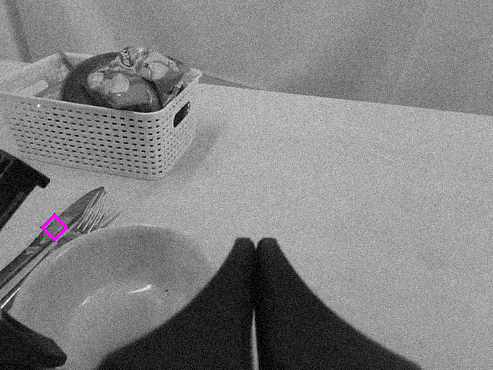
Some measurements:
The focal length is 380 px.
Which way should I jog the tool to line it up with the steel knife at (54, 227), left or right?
From what I can see, left.

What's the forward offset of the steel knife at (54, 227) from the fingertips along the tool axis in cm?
Looks like 24.0cm.

